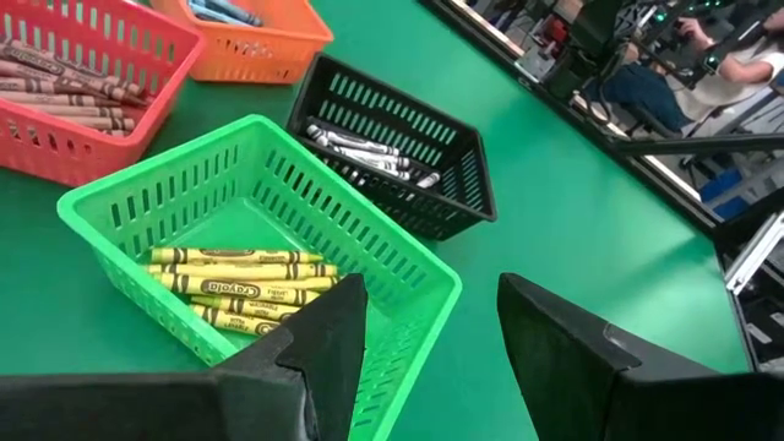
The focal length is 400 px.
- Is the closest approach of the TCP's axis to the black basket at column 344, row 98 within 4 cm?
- no
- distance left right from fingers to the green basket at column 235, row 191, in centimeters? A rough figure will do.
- 11 cm left, approximately.
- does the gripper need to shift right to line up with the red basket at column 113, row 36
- no
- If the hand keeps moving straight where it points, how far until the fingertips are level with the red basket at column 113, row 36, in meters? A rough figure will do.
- Approx. 0.16 m.
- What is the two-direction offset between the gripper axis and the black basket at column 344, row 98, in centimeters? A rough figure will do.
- It's 5 cm left and 4 cm up.
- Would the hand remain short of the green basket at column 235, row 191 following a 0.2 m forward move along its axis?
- no
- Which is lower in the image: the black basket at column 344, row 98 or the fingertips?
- In the image, the fingertips appear lower than the black basket at column 344, row 98.
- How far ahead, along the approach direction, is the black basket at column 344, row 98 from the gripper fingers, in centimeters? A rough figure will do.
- Around 25 cm to go.
